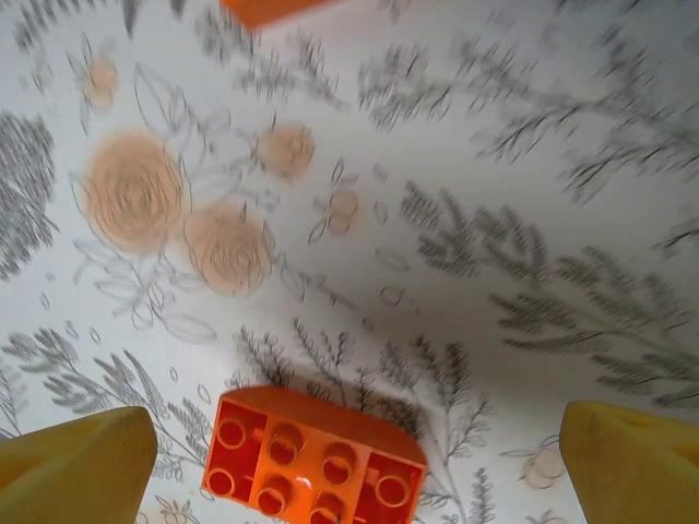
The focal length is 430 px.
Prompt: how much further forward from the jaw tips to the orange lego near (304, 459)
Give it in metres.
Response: roughly 0.018 metres

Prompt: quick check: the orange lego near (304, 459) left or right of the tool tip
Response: left

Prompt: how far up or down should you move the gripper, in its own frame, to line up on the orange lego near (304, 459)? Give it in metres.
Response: down 0.032 metres

